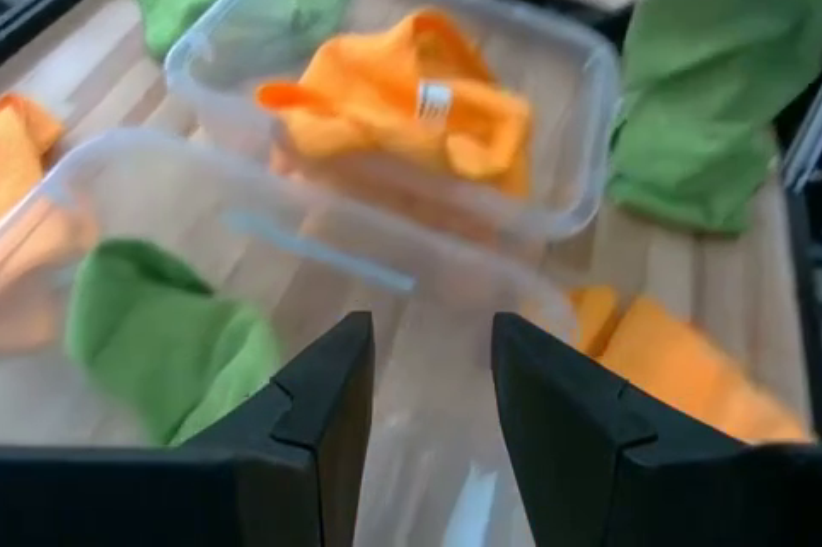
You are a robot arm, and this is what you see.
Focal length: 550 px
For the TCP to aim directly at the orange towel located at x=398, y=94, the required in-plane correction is 6 mm to the left and 26 mm up.
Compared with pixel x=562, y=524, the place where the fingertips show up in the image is higher.
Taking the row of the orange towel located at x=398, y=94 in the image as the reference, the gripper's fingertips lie below it.
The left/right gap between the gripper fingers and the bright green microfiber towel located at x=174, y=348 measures 125 mm to the left.
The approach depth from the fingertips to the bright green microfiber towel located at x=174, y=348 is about 160 mm.
